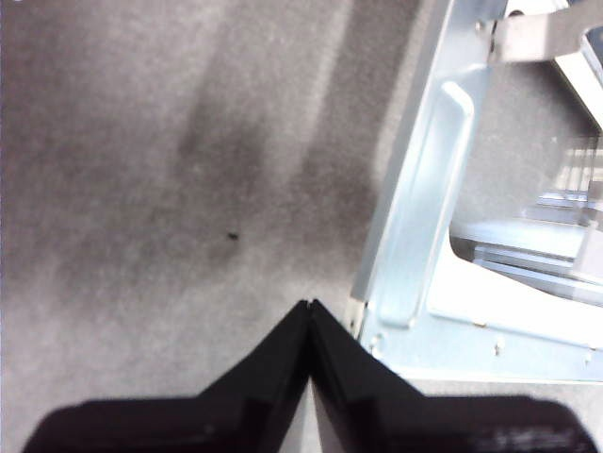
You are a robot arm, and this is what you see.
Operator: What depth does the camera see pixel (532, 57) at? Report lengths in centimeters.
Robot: It's 14 centimeters away.
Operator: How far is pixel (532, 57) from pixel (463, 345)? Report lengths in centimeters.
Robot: ~10 centimeters
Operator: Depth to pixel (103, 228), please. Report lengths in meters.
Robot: Its depth is about 0.12 meters.
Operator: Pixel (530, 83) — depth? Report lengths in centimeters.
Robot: About 24 centimeters.
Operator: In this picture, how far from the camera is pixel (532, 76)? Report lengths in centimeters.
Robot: It's about 24 centimeters away.
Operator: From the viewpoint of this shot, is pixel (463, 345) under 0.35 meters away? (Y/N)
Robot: Y
